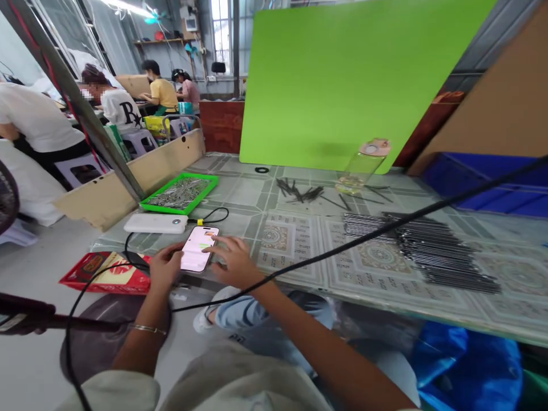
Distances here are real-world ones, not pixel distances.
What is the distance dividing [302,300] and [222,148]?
0.88 m

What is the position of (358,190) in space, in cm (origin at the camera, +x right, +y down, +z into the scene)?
(28.5, -7.0, 71.9)

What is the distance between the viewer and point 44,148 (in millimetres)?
998

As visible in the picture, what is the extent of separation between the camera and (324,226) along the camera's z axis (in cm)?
52.8

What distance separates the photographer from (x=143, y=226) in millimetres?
391

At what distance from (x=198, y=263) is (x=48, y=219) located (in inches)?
77.51

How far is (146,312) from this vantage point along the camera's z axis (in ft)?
0.82

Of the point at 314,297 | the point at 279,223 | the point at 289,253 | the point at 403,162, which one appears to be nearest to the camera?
the point at 289,253

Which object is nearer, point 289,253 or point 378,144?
point 289,253

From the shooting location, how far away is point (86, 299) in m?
0.74

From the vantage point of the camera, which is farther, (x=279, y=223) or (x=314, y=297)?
(x=314, y=297)

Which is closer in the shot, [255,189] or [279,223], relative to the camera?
[279,223]

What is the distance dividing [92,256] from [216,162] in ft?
3.61

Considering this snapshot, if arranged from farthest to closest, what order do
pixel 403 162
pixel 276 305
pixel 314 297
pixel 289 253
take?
1. pixel 403 162
2. pixel 314 297
3. pixel 289 253
4. pixel 276 305

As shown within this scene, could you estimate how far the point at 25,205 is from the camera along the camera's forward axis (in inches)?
41.49

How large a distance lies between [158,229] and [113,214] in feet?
0.50

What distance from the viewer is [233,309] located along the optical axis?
60.5 cm

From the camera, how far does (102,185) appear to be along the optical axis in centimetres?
35.5

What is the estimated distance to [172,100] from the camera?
2245mm

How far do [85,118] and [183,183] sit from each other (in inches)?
13.18

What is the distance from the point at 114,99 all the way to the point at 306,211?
228.7 centimetres

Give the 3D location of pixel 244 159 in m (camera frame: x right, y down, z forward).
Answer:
(-0.137, -0.283, 0.811)

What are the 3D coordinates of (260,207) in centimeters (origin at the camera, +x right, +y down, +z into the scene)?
(-4.5, 0.8, 55.4)
